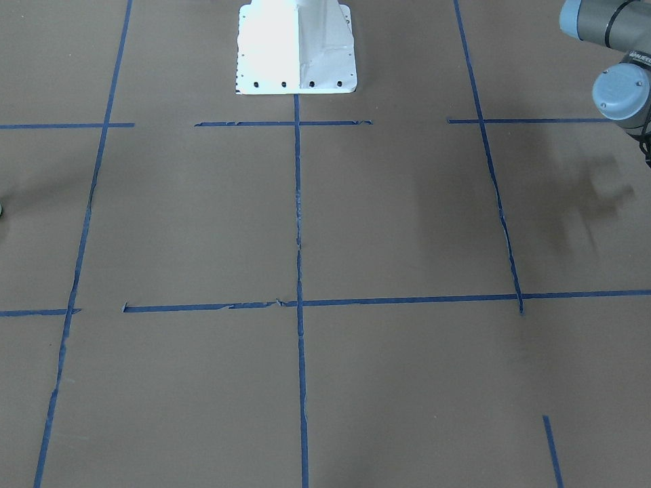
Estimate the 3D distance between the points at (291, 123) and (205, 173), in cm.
21.1
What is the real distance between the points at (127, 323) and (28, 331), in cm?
16.0
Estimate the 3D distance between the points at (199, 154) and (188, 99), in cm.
14.4
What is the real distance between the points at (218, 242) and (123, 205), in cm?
19.8
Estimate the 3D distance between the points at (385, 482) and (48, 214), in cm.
76.3
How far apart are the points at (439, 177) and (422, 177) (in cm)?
3.6
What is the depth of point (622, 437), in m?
0.764
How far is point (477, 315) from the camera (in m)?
0.840
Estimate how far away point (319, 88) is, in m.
1.022
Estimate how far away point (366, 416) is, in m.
0.758
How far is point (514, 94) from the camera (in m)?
1.058
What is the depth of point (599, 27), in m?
0.768
